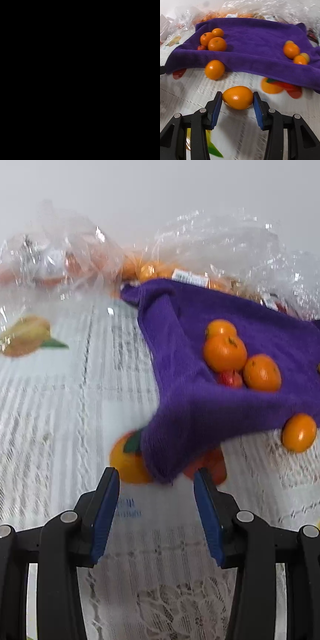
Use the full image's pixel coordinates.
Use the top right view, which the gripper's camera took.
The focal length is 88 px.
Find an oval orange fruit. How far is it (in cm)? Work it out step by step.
Position in the image: (237, 97)
Edge pixels: (237, 85), (237, 109)
Apparent size = 109 - 85 = 24 px
Physical size: about 3.1 cm
Depth = focal length * physical size / apparent size = 88 * 3.1 / 24 = 11.4 cm
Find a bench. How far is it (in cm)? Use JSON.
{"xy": [178, 97], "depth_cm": 13.5}
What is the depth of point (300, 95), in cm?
12.3
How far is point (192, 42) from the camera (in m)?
0.199
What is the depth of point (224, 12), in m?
0.335
